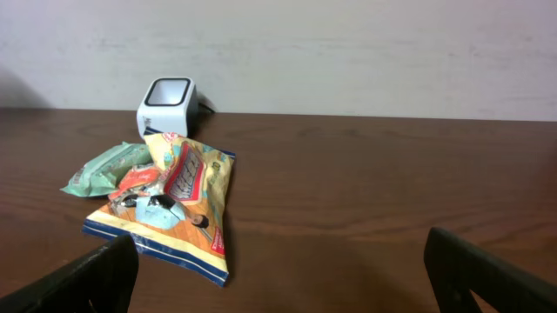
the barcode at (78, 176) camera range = 36 cm
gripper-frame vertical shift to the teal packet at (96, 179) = down 10 cm
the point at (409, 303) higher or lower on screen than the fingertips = lower
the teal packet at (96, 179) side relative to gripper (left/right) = left
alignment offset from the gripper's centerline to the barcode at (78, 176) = left 25 cm and down 10 cm
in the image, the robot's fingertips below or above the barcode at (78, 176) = below
